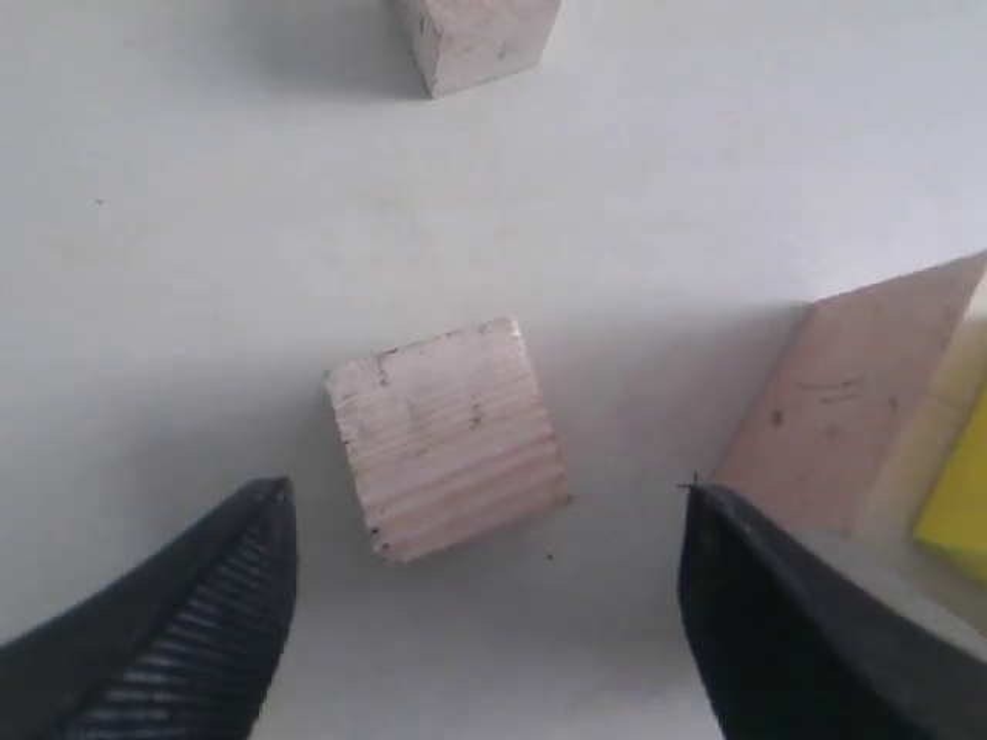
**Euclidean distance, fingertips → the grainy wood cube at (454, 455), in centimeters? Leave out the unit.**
6.7

